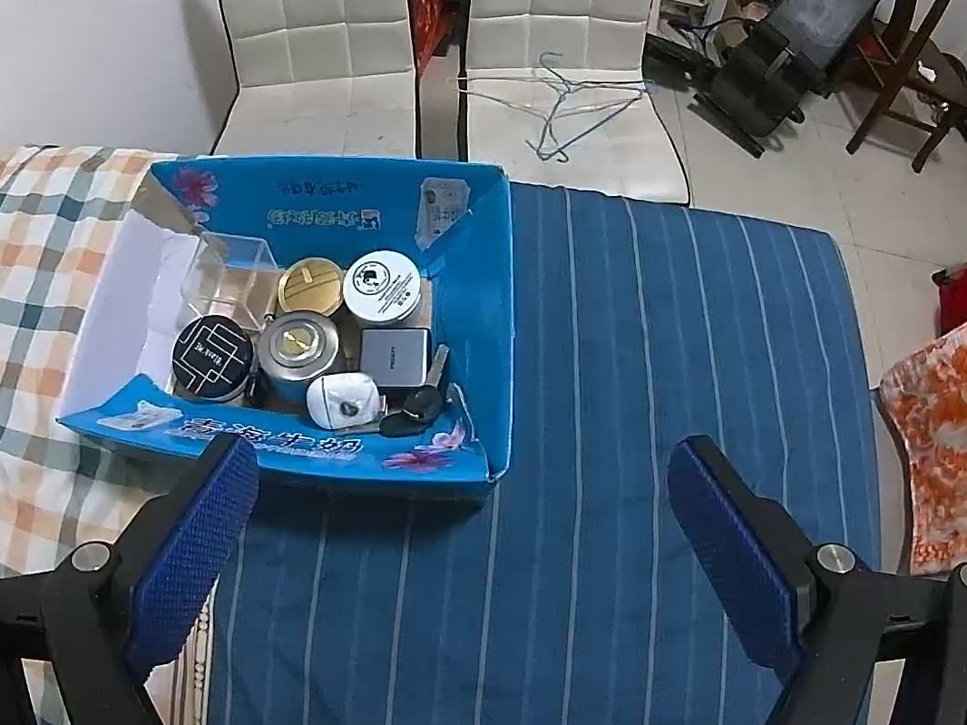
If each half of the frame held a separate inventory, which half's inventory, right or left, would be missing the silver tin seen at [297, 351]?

right

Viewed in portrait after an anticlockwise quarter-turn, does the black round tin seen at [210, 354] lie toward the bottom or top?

bottom

